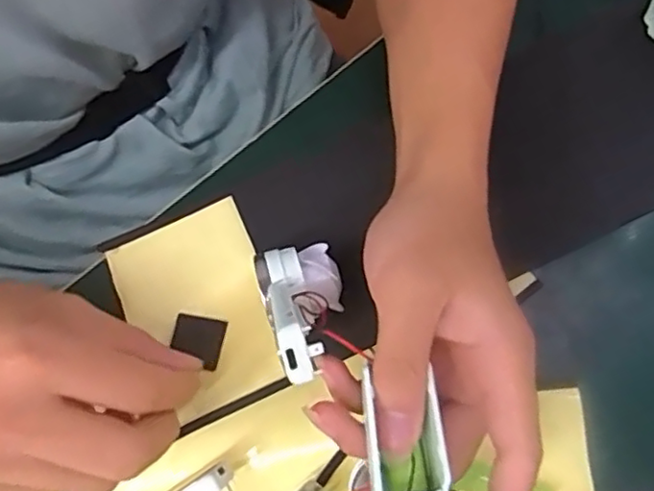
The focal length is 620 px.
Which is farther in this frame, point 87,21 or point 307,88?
point 307,88

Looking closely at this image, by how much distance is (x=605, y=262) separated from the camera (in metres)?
0.311

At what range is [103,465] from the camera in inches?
9.56

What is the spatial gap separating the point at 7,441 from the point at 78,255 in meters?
0.233

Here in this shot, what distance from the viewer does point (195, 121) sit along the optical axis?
0.440 m

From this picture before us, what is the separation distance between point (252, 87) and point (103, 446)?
285mm

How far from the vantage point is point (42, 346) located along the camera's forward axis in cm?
24.1

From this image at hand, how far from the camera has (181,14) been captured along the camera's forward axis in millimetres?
356

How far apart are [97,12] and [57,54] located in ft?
0.102

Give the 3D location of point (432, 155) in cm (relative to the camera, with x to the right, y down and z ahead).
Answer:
(4.7, -4.0, 26.9)

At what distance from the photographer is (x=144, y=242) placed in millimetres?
349

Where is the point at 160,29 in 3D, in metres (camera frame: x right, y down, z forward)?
(-0.090, -0.119, 0.351)

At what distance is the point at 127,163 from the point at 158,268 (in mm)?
123

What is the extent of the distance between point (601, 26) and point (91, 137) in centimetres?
31.8

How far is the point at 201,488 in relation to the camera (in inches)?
11.03

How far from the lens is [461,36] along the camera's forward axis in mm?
285

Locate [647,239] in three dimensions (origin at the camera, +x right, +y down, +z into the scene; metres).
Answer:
(0.169, -0.003, 0.312)

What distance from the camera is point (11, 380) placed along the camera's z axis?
234mm

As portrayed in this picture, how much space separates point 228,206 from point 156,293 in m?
0.060
